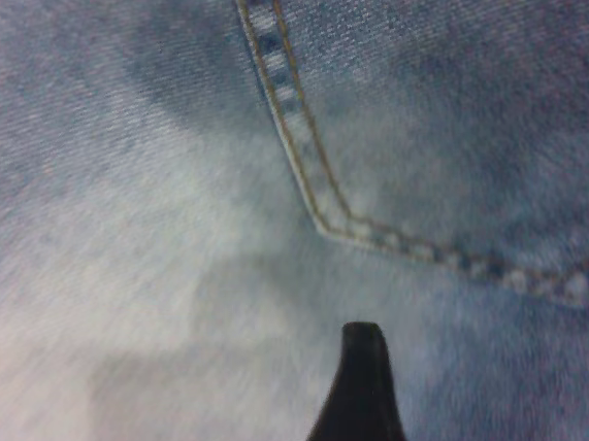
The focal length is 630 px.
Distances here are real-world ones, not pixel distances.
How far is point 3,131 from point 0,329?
5.1 cm

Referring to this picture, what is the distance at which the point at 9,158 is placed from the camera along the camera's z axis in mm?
160

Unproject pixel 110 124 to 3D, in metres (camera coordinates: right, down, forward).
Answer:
(-0.047, -0.025, 0.162)

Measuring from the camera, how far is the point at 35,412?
16.6cm

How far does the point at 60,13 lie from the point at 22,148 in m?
0.035

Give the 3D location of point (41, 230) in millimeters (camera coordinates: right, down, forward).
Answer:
(-65, 3, 163)

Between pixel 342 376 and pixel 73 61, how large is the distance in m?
0.107

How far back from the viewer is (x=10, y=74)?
0.521ft

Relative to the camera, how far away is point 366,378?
101 millimetres

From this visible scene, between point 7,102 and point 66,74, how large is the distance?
0.016 metres

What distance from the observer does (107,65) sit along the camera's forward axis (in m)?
0.160

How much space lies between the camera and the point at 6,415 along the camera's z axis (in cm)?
16.6

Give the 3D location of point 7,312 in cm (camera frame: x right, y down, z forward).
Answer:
(-7.4, 2.4, 16.4)

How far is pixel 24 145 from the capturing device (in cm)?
16.0

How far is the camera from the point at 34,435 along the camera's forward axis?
0.548 ft

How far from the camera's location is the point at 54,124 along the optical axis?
0.160 meters
